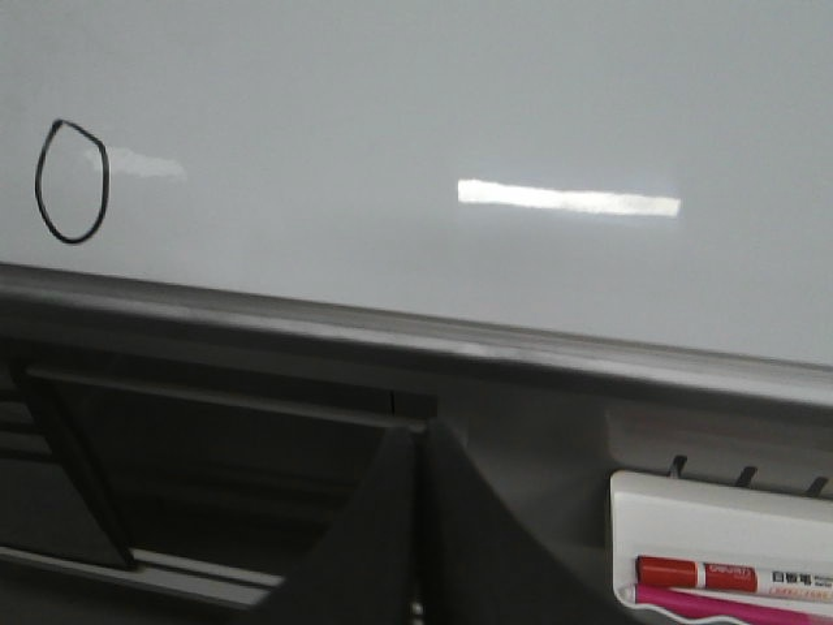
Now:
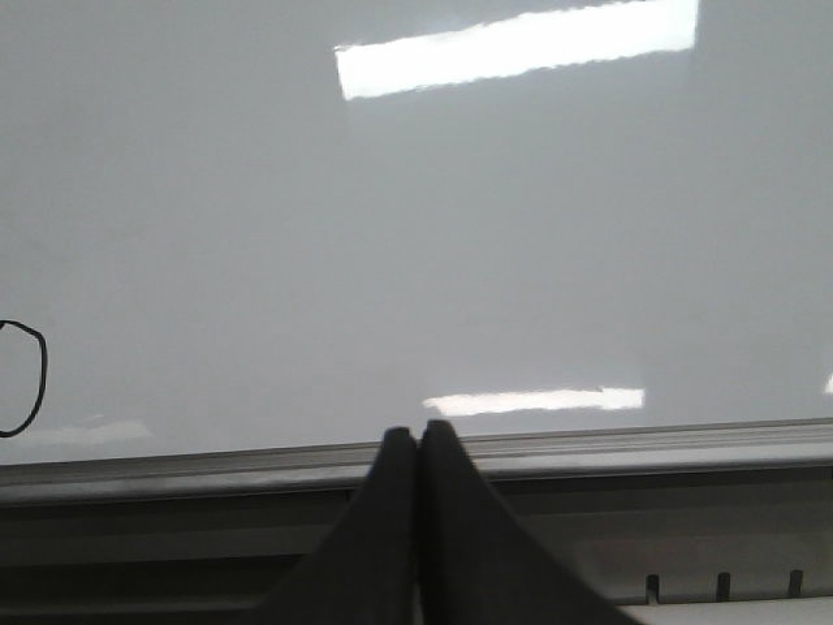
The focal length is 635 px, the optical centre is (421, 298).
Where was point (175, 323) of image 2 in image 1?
[242, 154]
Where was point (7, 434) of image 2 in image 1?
[71, 240]
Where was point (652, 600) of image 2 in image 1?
[674, 474]
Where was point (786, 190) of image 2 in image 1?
out of view
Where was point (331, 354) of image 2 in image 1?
[406, 219]
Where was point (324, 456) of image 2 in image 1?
[388, 320]
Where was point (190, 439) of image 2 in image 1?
[255, 279]
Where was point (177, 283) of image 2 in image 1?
[245, 108]
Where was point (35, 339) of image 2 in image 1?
[94, 145]
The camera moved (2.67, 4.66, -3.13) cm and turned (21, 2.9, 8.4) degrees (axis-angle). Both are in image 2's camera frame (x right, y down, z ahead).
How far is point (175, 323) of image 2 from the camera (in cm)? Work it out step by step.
Match in image 1: (242, 154)
Lens distortion: small
Without the rotation = (242, 154) rotated by (-21, -2.9, -8.4) degrees = (206, 419)
Shift in y = 419 − 323 = 96 px
Pixels from centre = 419 − 298 = 121 px
Depth = (focal length × move down − pixels from centre × move ahead) ÷ shift = (635 × 4.66 − 121 × (-3.13)) ÷ 96 = (2959.1 − (-378.73)) ÷ 96 = 3337.83 ÷ 96 = 34.8 cm
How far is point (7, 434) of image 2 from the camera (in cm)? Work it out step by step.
Match in image 1: (71, 240)
Lens distortion: small
Without the rotation = (71, 240) rotated by (-21, -2.9, -8.4) degrees = (21, 539)
Shift in y = 539 − 434 = 105 px
Pixels from centre = 539 − 298 = 241 px
Depth = (focal length × move down − pixels from centre × move ahead) ÷ shift = (635 × 4.66 − 241 × (-3.13)) ÷ 105 = (2959.1 − (-754.33)) ÷ 105 = 3713.43 ÷ 105 = 35.4 cm
